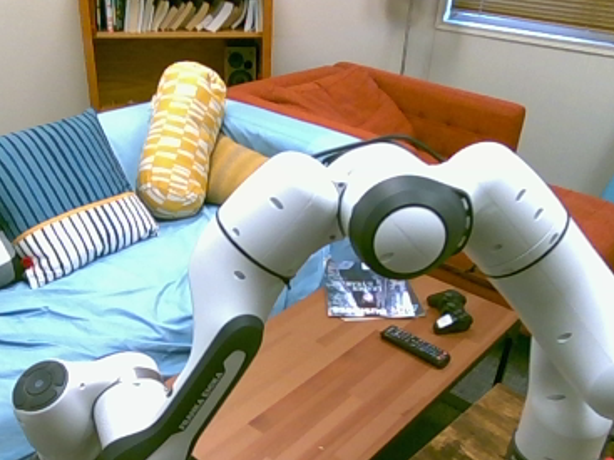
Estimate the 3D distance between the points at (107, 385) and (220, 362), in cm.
16.2
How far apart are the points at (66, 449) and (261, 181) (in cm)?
38.9
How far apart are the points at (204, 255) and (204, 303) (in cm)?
5.3
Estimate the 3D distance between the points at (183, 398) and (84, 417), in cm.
14.4
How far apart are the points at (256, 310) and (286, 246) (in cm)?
7.8
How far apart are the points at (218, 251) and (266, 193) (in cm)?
8.1
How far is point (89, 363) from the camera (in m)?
0.80
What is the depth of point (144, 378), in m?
0.80
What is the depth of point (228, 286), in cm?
70.5
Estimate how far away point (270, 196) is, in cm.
67.8
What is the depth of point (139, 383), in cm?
79.3
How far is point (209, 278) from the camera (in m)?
0.71
